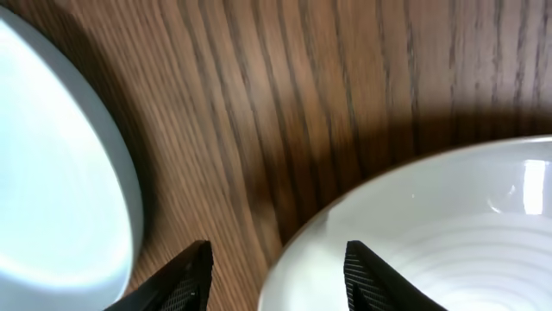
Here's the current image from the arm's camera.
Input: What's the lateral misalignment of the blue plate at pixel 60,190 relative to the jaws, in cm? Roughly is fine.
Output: 11 centimetres left
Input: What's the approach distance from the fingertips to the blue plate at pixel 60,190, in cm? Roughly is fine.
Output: approximately 5 centimetres
